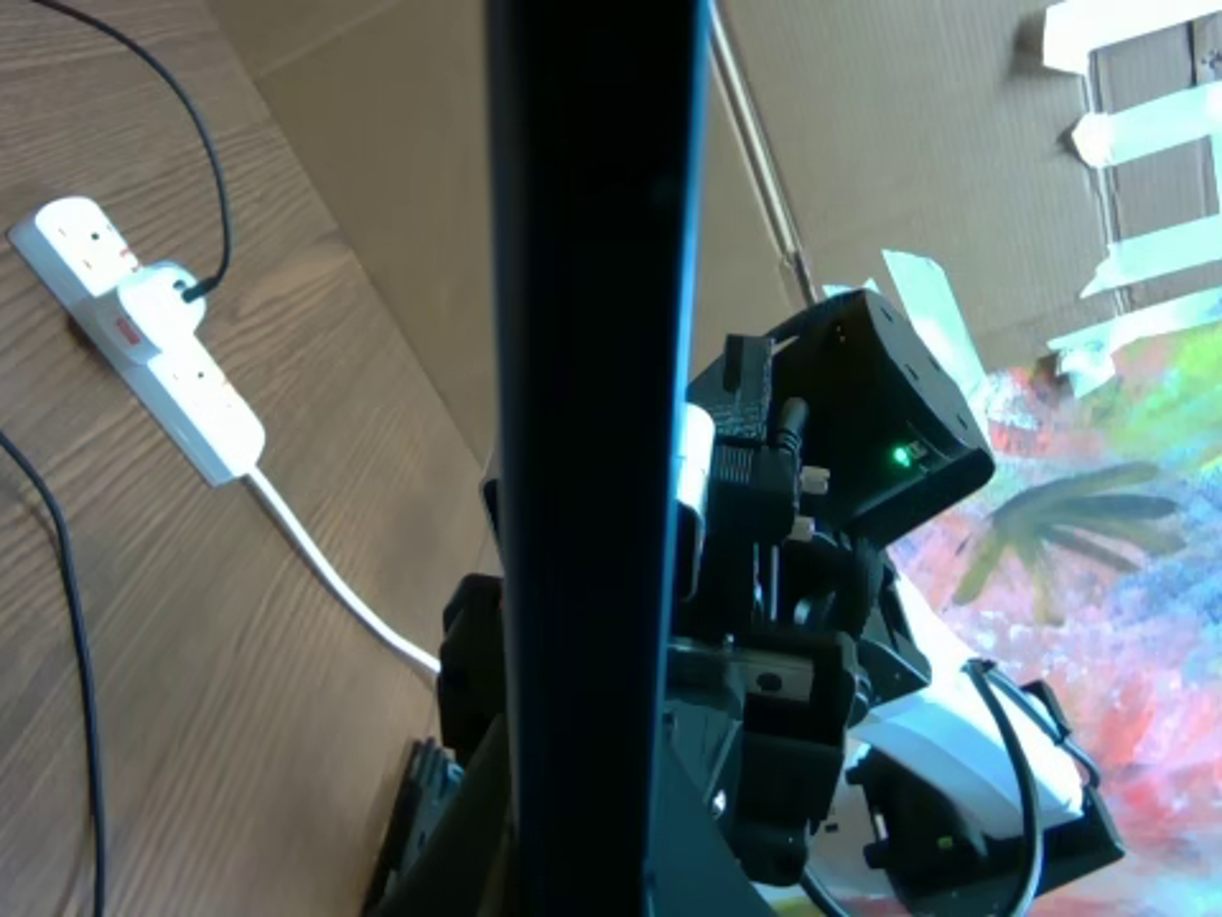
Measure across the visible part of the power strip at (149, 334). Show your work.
Real size ≈ 6.6 cm
Opposite edges: (112, 365), (191, 301)
Size in pixels = √((191 - 112)² + (365 - 301)²) = 102 px
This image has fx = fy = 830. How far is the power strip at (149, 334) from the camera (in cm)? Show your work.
Distance = focal length × real size / size in pixels = 830 × 6.6 / 102 = 53.7 cm
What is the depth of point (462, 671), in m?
0.208
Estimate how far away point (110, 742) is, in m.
0.448
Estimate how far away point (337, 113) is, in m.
0.834
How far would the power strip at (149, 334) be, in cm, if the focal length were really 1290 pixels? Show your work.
Distance = focal length × real size / size in pixels = 1290 × 6.6 / 102 = 83.5 cm
